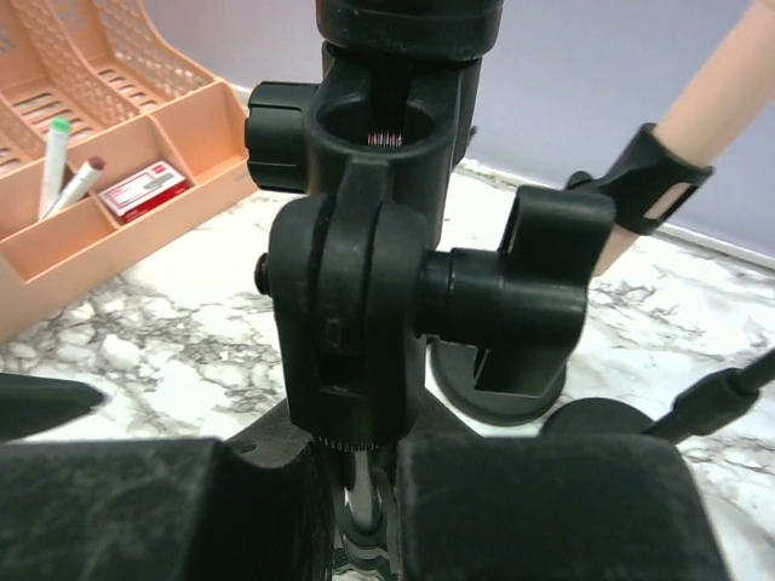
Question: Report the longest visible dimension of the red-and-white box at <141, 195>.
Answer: 7.0 cm

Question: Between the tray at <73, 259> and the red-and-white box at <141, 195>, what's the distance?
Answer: 8.3 cm

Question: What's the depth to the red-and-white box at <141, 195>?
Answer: 42.9 cm

